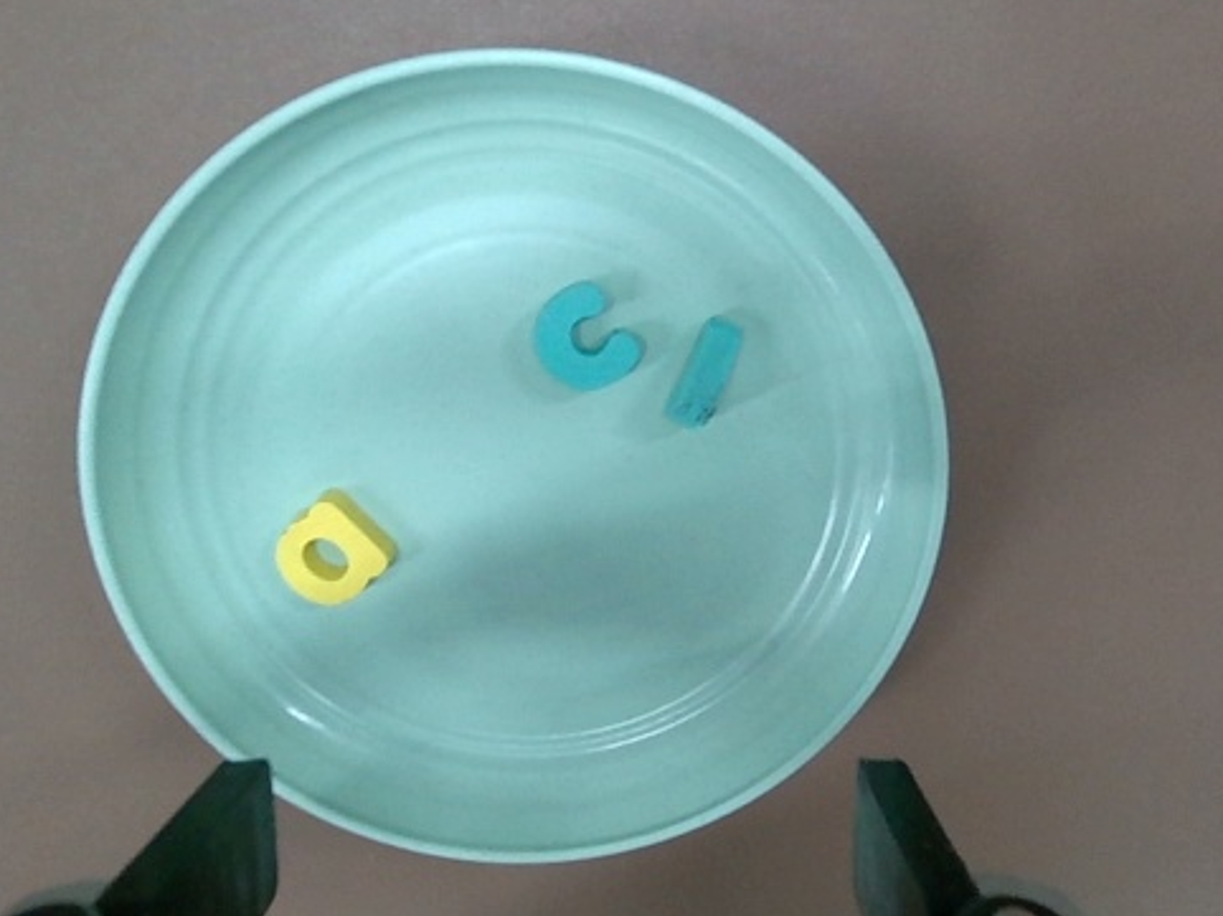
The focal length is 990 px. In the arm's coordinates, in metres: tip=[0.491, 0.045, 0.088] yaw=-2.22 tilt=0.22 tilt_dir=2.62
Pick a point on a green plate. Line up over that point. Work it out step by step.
Green plate: pixel (630, 615)
Going straight down, the gripper lands at: (578, 544)
Offset right in the picture ≈ 0.013 m
Offset up in the picture ≈ -0.020 m
Picture right, in the arm's axes = (cos(yaw), sin(yaw)) = (cos(-2.22), sin(-2.22)) = (-0.605, -0.797)
Picture up, in the arm's axes = (-sin(yaw), cos(yaw)) = (0.797, -0.605)
Move = offset right × picture right + offset up × picture up = 0.013 × (-0.605, -0.797) + (-0.020) × (0.797, -0.605) = (-0.024, 0.002) m
New position = tip + move = (0.491, 0.045) + (-0.024, 0.002) = (0.467, 0.047) m
Length of the move = √((-0.024)² + 0.002²) = 0.024 m
Lined up already (within 0.02 m)? 0.024 ≥ 0.02, so no
